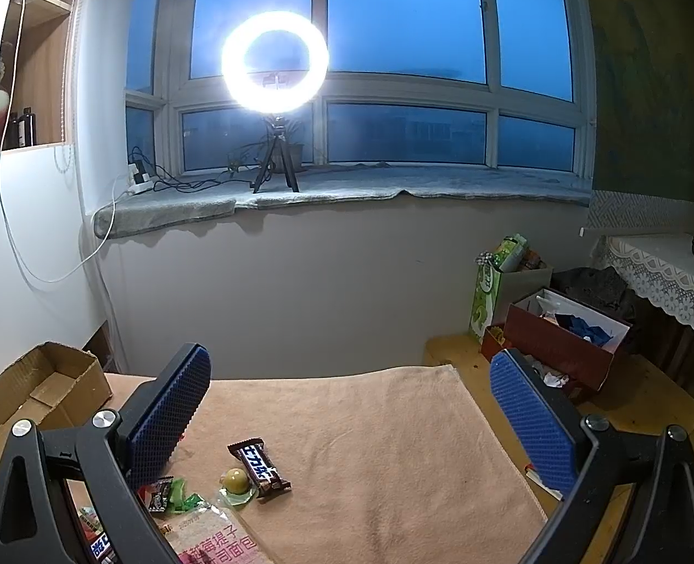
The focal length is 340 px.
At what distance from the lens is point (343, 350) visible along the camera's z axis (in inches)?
38.06

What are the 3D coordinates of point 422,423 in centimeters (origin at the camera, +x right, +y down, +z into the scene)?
(9.4, 17.8, 39.3)

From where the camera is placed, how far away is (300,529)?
0.262 metres

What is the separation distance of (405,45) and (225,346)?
148.9 centimetres

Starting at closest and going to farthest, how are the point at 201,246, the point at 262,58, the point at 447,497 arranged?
1. the point at 447,497
2. the point at 201,246
3. the point at 262,58

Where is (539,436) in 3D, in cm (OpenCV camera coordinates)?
(5.3, 4.4, 7.7)

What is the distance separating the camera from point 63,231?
0.624 m

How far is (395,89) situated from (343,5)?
490 mm

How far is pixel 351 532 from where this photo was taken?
0.260 metres

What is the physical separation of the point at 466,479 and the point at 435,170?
1.341 m

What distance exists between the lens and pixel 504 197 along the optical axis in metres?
0.851

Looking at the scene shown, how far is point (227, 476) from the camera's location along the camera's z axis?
0.298 meters

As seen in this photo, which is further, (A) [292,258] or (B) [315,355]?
(B) [315,355]

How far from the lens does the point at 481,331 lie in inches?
37.22

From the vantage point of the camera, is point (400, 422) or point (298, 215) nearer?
point (400, 422)

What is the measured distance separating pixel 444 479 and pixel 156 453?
0.333 m

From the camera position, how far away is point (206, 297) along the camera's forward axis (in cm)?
84.5
